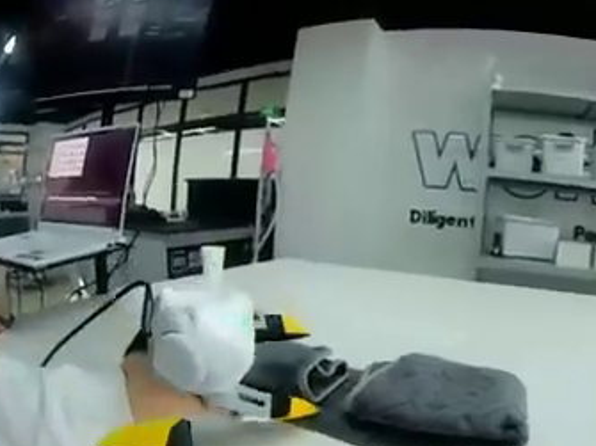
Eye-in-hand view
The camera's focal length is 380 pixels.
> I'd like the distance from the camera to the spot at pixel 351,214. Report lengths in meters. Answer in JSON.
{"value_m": 3.02}
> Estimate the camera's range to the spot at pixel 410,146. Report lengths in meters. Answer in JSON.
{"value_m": 2.86}
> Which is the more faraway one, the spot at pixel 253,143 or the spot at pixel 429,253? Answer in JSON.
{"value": "spot at pixel 253,143"}
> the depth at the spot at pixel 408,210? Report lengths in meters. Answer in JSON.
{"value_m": 2.88}
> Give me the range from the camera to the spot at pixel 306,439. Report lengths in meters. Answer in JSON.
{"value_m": 0.32}
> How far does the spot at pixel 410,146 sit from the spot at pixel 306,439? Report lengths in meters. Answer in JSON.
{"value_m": 2.81}
